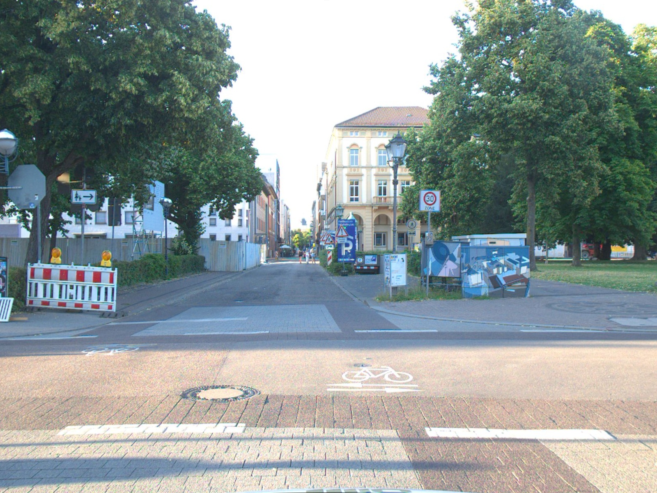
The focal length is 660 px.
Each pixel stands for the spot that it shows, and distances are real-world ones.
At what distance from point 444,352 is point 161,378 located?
3.71 meters

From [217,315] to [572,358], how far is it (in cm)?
839

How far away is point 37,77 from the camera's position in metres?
15.9

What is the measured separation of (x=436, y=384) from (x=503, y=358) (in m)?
1.82

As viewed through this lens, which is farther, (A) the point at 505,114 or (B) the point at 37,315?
(A) the point at 505,114

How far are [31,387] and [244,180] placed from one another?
33951mm

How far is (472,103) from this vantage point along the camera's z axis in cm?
3119

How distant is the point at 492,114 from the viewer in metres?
29.0

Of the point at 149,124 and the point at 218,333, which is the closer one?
the point at 218,333

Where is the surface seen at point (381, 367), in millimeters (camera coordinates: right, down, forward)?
(612, 1331, 7671)

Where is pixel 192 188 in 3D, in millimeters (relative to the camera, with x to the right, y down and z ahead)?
(-8094, -3303, 39401)

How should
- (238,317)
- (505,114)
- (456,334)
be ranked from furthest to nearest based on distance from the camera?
(505,114) → (238,317) → (456,334)

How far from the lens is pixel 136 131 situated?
61.0ft

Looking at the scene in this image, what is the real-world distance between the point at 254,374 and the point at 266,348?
1886 millimetres

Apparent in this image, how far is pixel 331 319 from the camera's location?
1336cm

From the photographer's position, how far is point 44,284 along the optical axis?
15637mm

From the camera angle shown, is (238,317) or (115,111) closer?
(238,317)

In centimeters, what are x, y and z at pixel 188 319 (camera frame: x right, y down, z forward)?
(-294, 147, 1392)

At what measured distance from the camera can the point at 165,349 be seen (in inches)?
363

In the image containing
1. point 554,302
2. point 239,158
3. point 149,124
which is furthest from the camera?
point 239,158

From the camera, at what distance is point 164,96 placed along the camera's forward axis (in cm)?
1612

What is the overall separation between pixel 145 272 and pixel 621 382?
23.7 metres

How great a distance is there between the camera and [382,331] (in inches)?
442
